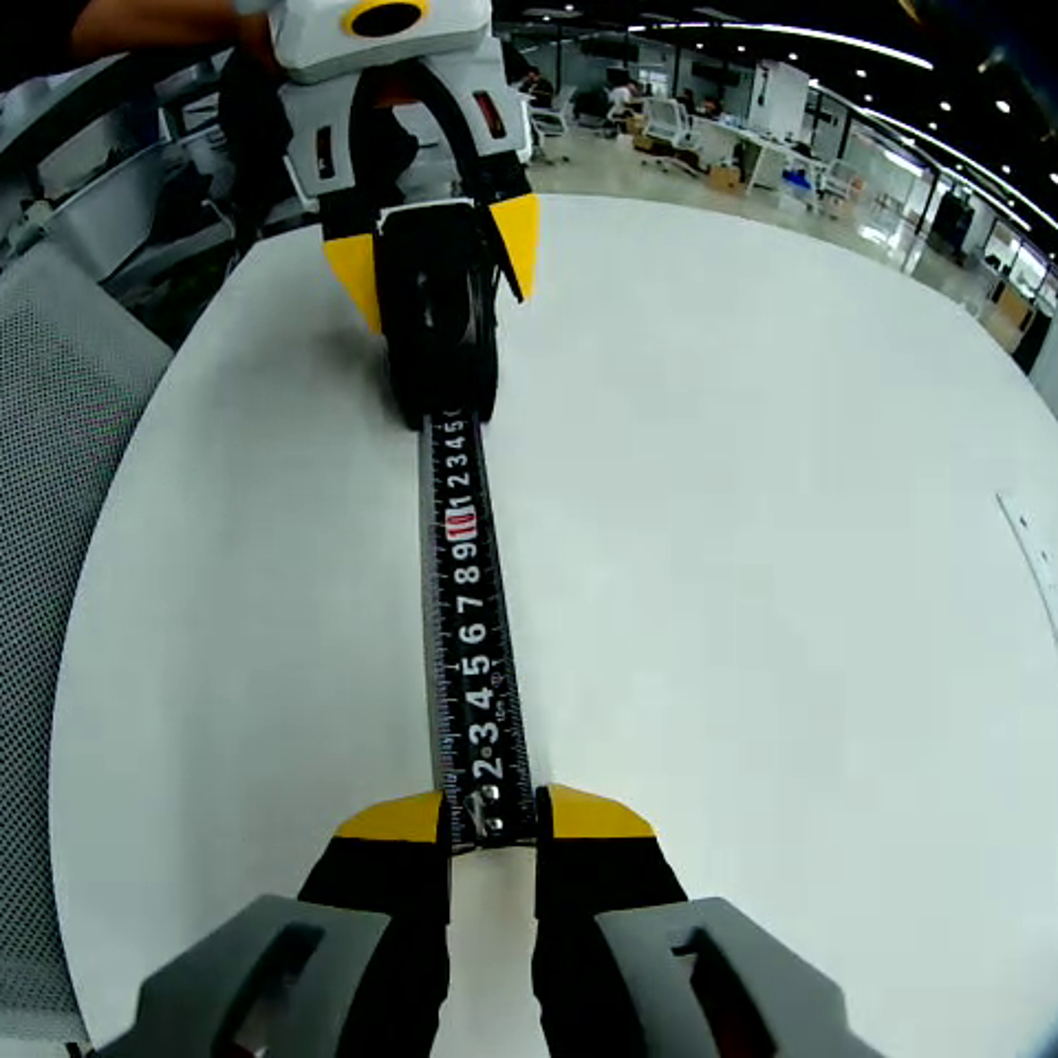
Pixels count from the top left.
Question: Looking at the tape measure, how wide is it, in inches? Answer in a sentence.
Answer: The real width of the tape measure is roughly 0.9 in.

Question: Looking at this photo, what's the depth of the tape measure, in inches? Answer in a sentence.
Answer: The estimated depth of the tape measure from the camera is 4.3 in.

